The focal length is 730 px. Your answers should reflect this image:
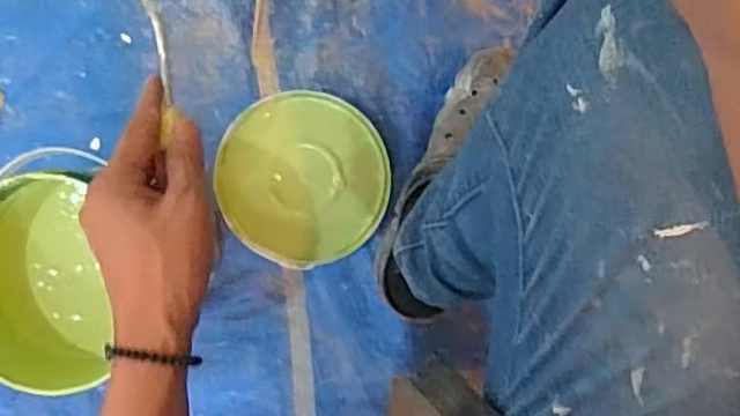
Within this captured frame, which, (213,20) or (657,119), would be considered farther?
(213,20)

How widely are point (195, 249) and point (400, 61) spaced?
369 mm

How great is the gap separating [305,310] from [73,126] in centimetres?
30.2

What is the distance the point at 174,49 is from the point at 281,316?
0.293 m

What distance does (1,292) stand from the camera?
1.985 ft

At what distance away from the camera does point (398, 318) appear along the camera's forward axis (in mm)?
739

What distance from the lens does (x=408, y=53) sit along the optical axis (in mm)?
722

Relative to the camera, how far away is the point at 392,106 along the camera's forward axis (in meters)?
0.730

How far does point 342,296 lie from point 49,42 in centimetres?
39.7

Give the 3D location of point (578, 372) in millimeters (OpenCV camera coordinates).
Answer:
(94, 74, 329)

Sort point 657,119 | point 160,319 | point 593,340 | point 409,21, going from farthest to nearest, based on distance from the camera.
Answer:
point 409,21 → point 160,319 → point 593,340 → point 657,119

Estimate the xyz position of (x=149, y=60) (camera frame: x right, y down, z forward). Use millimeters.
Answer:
(-224, -150, 744)

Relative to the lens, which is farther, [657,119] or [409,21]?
[409,21]

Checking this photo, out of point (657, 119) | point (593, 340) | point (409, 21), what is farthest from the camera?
point (409, 21)

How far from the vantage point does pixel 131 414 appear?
0.400 metres

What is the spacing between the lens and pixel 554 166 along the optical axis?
304 mm

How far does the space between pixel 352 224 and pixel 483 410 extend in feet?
1.247

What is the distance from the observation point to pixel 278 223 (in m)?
0.745

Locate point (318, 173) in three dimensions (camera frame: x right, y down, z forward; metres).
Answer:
(-0.052, -0.034, 0.736)

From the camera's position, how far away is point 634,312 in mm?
299

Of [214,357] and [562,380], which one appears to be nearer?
[562,380]

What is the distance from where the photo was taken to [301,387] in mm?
776

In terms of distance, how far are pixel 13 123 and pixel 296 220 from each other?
1.017 feet
